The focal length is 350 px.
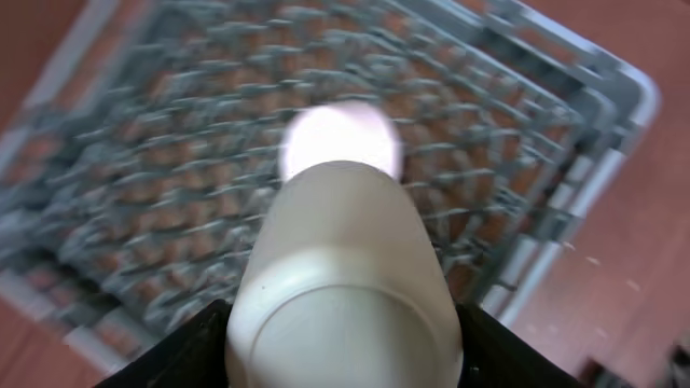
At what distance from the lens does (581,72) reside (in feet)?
1.04

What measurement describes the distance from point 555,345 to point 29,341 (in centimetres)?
63.6

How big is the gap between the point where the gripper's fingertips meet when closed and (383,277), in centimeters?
3.2

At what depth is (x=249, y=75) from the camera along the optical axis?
0.42 meters

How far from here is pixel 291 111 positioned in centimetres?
41.8

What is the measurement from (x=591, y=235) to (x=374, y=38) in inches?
13.21

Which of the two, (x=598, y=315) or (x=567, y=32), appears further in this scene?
(x=598, y=315)

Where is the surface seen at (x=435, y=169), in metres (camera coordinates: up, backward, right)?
(0.026, -0.403, 0.107)

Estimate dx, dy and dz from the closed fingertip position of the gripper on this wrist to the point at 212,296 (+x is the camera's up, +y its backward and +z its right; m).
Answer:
(-0.089, -0.318, -0.153)

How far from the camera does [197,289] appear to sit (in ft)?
1.36

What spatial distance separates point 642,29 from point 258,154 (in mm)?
464

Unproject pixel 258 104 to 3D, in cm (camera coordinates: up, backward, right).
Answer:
(10.7, -42.1, -10.1)

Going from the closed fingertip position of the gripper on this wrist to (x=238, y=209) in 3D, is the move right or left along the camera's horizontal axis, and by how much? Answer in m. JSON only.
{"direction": "left", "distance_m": 0.123}

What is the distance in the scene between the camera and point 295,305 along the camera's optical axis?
0.07 metres

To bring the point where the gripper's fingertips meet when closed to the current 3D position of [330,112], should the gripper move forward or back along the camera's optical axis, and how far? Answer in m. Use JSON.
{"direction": "forward", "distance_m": 0.229}

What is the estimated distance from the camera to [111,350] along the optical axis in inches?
13.39

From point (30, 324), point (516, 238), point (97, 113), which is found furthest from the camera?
point (30, 324)

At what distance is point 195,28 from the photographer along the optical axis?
0.42m

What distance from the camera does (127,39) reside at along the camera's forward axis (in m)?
0.40

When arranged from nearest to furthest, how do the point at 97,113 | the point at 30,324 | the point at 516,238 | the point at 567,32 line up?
the point at 567,32
the point at 516,238
the point at 97,113
the point at 30,324

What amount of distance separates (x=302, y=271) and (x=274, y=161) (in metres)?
0.36

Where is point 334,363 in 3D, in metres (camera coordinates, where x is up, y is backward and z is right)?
(-0.034, -0.070, -0.001)

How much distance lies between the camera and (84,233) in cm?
41.8

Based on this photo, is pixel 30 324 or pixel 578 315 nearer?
pixel 578 315

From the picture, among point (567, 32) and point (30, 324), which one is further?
point (30, 324)

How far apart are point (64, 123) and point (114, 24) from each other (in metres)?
0.13

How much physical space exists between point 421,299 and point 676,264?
47.0 centimetres
